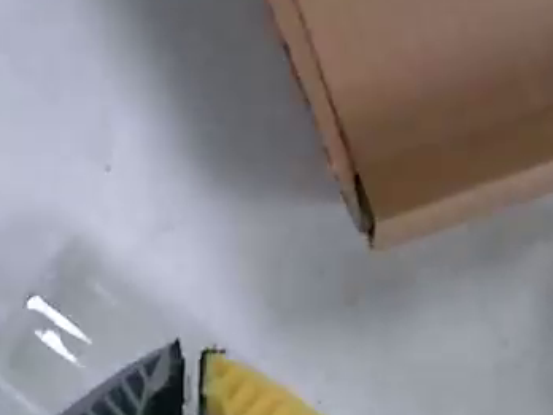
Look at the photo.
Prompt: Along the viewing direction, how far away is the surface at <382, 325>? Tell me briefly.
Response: I'd say 0.176 m.

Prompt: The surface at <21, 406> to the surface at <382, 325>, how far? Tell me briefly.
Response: Best guess: 0.099 m.

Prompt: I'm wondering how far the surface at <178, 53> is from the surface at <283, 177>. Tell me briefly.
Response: Best guess: 0.039 m.

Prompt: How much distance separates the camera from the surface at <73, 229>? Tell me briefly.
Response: The camera is 0.183 m from the surface at <73, 229>.

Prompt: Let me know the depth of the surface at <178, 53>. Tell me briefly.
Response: 0.174 m.

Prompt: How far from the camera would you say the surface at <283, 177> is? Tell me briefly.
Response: Maybe 0.175 m.

